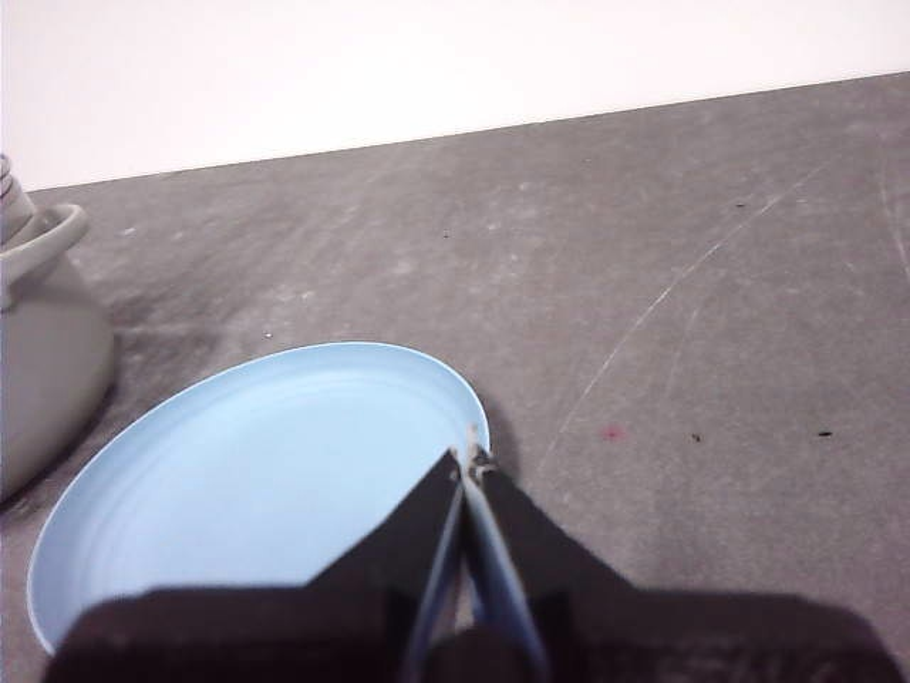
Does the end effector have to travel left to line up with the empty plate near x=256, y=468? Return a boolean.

true

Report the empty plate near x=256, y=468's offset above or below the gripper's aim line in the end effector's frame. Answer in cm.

The up/down offset of the empty plate near x=256, y=468 from the tool axis, in the gripper frame, is 10.3 cm down.

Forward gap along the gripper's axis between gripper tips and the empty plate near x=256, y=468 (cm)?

The forward distance from the fingertips along the gripper's axis to the empty plate near x=256, y=468 is 15.9 cm.

